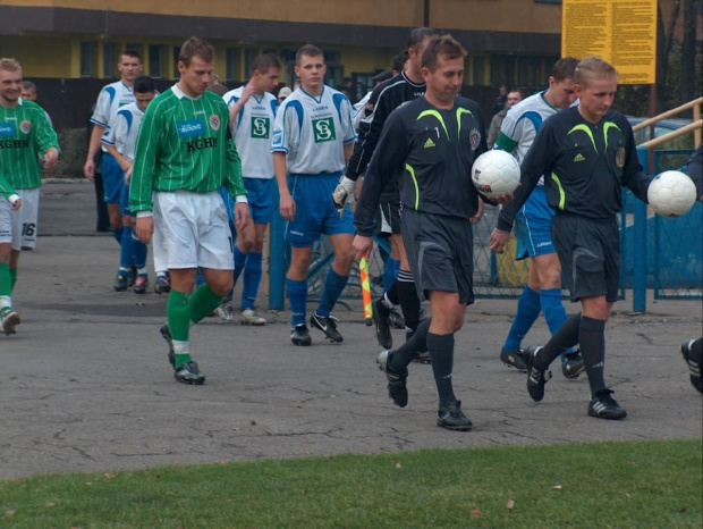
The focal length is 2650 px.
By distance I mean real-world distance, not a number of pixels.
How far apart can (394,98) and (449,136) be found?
3.06m

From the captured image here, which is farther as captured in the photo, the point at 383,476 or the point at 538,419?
the point at 538,419

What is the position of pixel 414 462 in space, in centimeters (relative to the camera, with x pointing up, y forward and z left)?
(-90, 1203, -29)

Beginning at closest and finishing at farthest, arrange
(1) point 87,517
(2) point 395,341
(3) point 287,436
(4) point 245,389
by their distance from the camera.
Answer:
(1) point 87,517
(3) point 287,436
(4) point 245,389
(2) point 395,341

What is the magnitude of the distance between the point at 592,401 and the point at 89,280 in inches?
483

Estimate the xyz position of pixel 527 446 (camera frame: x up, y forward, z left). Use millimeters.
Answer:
(-883, 12867, -855)

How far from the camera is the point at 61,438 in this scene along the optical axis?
12883mm

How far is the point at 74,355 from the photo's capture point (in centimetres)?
1775

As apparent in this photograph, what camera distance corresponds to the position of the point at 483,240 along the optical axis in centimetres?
2506

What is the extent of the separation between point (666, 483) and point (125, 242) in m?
13.5

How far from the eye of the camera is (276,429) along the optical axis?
1352 cm

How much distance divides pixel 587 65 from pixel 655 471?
125 inches

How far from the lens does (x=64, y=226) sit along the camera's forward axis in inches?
1496

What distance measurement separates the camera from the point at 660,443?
42.9 feet

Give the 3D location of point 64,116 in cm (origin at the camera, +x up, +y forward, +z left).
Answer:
(424, 7600, 824)

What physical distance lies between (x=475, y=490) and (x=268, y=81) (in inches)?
427

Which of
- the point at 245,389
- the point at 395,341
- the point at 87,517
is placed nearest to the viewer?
the point at 87,517

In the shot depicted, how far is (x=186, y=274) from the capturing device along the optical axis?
15.8 meters

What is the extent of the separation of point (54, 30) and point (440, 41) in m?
64.5

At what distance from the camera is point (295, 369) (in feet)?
56.5

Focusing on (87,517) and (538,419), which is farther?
(538,419)

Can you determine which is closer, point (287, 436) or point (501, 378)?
point (287, 436)

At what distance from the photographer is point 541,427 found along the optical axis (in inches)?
548
